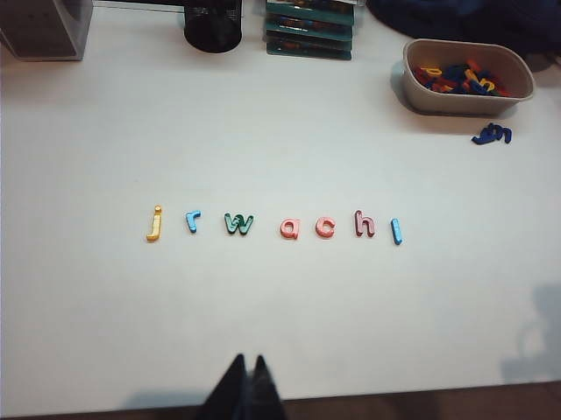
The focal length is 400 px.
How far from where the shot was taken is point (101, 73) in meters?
0.529

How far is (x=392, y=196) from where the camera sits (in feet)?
1.616

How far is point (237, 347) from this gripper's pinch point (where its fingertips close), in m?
0.304

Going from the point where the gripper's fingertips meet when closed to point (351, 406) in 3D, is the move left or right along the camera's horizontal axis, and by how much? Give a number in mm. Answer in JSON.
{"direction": "right", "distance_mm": 68}

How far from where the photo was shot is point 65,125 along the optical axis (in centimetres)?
48.1

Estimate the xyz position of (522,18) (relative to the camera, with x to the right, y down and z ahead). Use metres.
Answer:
(0.338, -0.277, 0.573)

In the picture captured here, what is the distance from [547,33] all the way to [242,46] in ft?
1.463

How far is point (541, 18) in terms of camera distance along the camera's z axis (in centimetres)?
57.3

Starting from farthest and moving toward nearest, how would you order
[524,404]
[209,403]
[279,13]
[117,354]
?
[279,13], [524,404], [117,354], [209,403]

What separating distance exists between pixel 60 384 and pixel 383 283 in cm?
32.3

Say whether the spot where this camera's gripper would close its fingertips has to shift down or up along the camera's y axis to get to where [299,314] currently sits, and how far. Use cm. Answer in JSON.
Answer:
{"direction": "down", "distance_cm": 6.8}

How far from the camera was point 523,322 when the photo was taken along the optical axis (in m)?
0.432

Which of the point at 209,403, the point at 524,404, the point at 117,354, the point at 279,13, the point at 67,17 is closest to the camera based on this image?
the point at 209,403

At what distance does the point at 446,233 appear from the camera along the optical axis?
0.476 m

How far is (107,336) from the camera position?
1.220 ft

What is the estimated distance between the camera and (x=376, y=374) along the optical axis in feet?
1.268

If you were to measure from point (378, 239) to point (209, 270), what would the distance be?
7.62 inches

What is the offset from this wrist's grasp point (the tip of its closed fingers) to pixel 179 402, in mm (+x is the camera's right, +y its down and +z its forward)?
(-87, 132, 258)

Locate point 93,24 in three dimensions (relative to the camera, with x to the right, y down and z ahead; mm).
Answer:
(-278, -268, 572)

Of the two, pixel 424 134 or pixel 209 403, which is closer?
pixel 209 403

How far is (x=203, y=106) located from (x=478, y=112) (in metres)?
0.384

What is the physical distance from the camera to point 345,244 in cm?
45.1

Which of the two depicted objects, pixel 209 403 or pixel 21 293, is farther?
pixel 21 293

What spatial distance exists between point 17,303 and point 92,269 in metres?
0.070

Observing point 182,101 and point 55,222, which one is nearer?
point 55,222

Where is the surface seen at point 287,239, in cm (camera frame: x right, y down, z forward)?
(-0.1, 3.2, 44.5)

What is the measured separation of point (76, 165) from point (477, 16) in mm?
587
